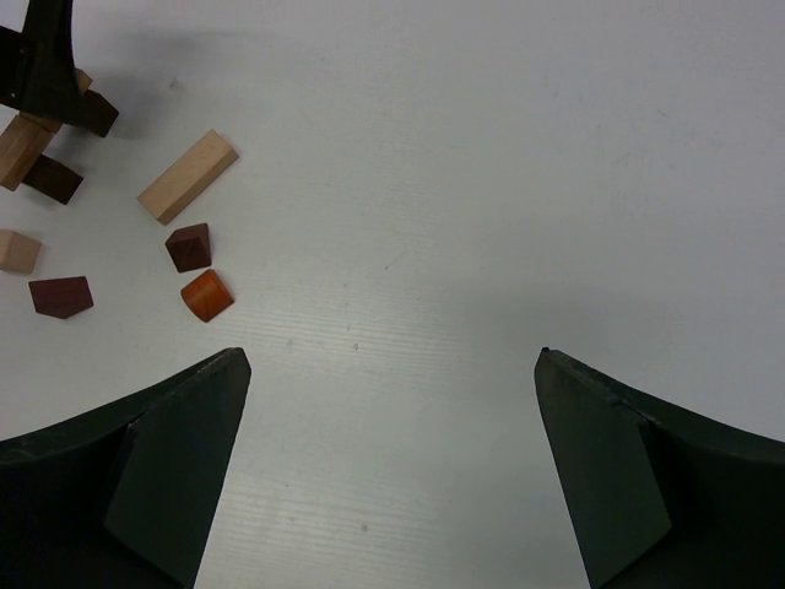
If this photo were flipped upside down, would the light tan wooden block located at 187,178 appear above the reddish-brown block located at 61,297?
no
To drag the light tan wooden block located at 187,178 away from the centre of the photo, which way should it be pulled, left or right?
left
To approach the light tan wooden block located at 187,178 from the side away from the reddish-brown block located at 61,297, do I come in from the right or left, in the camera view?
right
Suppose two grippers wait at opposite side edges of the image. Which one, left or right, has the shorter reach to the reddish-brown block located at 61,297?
left
